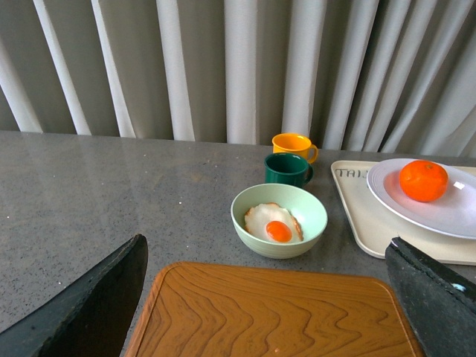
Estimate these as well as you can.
Q: Next target the wooden cutting board near (213, 310): what gripper-frame move gets the fingertips there? Use a full sentence.
A: From the current fingertip position, the wooden cutting board near (213, 310) is reached by moving 3.5 centimetres left, 21.8 centimetres down and 13.6 centimetres forward.
Q: What is the separation between the fingertips and the bear-print serving tray near (375, 224)? Use a full sentence.
A: The bear-print serving tray near (375, 224) is located 43.0 centimetres from the end effector's fingertips.
Q: How far forward until the jaws are level with the fried egg near (270, 222)? Use a full sentence.
A: The remaining forward travel before the fingers are even with the fried egg near (270, 222) is 27.0 centimetres.
